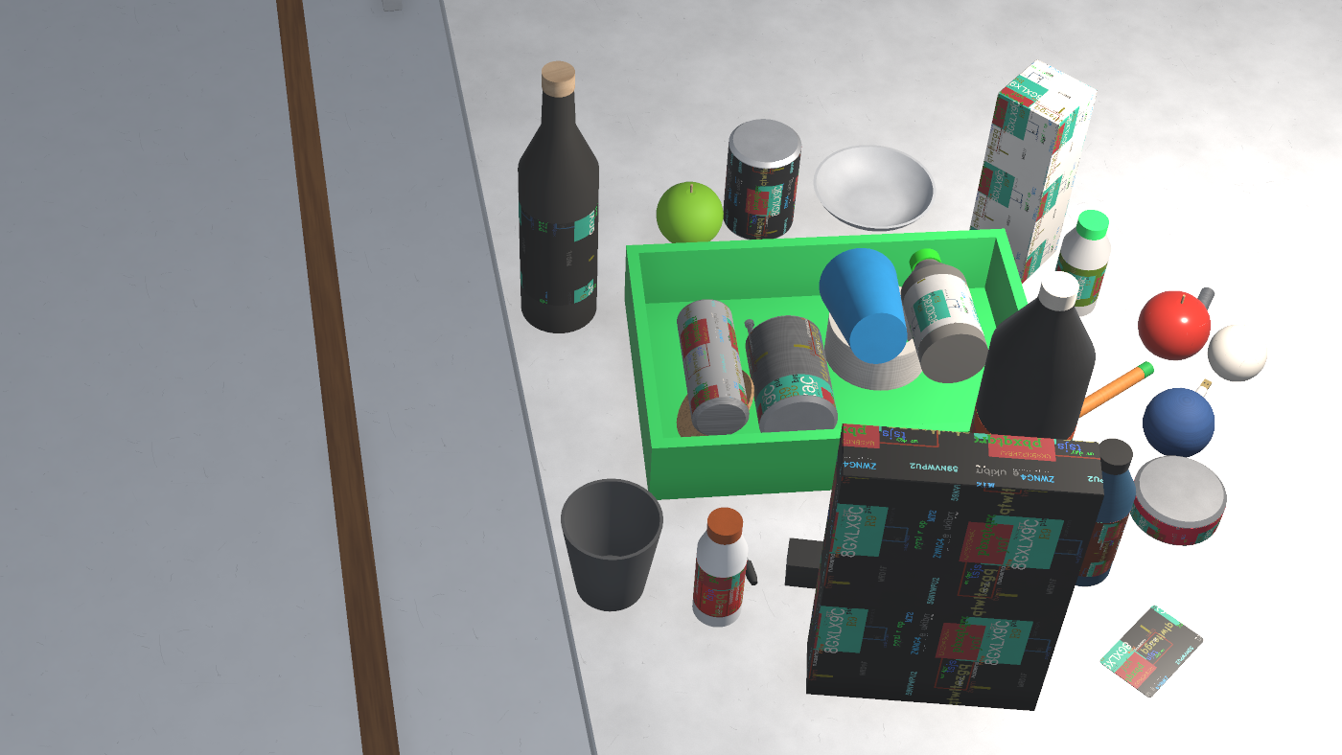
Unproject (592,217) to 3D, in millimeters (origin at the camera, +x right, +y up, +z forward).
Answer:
(-74, 151, 1880)

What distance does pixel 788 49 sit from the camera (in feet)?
7.489

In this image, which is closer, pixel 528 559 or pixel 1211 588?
pixel 1211 588

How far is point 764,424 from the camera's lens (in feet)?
6.053

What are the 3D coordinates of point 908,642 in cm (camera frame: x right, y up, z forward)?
(19.5, -21.8, 163.4)

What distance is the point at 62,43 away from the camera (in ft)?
12.021

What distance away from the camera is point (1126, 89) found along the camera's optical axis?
2.259m

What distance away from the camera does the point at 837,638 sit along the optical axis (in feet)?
5.368

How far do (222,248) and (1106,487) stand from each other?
6.561 ft

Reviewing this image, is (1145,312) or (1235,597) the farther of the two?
(1145,312)

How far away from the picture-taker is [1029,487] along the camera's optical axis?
148.0cm

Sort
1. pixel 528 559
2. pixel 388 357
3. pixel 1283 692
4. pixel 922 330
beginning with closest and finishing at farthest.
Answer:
pixel 1283 692 → pixel 922 330 → pixel 528 559 → pixel 388 357

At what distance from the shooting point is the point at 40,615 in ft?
9.258

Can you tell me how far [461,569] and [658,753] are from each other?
128.3 cm

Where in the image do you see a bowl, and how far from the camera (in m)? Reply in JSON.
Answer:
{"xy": [874, 187], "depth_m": 2.126}

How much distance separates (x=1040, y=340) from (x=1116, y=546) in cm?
24.5

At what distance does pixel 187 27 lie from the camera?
3.710 m

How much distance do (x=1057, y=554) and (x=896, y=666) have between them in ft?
0.649
